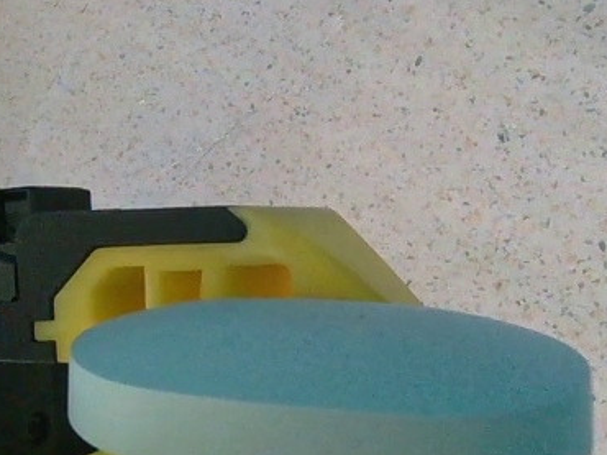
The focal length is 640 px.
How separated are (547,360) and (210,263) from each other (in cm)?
5.2

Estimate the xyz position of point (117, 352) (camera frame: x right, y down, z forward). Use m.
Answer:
(-0.022, 0.015, 0.073)

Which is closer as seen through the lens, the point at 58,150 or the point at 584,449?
the point at 584,449

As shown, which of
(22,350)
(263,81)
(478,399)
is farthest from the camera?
(263,81)

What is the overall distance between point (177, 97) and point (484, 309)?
244 millimetres

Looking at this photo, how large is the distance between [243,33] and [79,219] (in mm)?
345

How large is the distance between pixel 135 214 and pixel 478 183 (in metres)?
0.284

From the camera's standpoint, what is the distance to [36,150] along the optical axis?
50.4cm

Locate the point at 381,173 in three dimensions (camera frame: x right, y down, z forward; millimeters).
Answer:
(44, -31, 382)

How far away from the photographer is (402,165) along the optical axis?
1.236ft

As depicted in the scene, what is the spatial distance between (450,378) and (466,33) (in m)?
0.330

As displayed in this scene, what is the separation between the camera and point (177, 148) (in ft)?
1.456

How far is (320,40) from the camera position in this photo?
1.314ft

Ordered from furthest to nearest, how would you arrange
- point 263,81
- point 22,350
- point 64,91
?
1. point 64,91
2. point 263,81
3. point 22,350

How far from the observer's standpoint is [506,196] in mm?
353

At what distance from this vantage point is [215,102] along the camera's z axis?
16.99 inches

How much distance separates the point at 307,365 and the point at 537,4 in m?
0.332

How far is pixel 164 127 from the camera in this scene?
44.9cm

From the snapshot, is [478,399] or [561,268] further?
[561,268]

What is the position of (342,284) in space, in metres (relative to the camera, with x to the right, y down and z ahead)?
(0.006, 0.009, 0.108)

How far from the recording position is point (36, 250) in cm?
10.4

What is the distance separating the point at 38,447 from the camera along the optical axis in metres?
0.126

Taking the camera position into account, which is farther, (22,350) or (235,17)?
(235,17)
